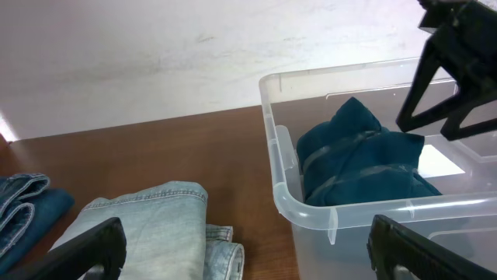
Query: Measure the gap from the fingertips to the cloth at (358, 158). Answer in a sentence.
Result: The distance from the fingertips to the cloth at (358, 158) is 21.8 cm.
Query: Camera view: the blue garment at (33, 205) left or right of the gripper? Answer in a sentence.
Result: Measured against the claw, the blue garment at (33, 205) lies left.
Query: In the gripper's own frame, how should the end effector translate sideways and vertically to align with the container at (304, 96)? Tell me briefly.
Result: Shift 7.9 cm right and 2.8 cm down.
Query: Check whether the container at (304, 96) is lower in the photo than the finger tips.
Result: No.
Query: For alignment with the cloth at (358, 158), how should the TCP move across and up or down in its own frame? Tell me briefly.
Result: The gripper should go 12.0 cm right and 6.6 cm down.
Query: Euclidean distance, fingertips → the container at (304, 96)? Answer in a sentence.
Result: Distance from the claw tips to the container is estimated at 29.2 cm.
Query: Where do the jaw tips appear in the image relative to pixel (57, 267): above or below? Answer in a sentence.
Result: The jaw tips appear above pixel (57, 267) in the image.
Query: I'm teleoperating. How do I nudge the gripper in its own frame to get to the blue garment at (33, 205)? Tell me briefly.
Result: Shift 26.1 cm left, 13.1 cm down and 16.5 cm forward.
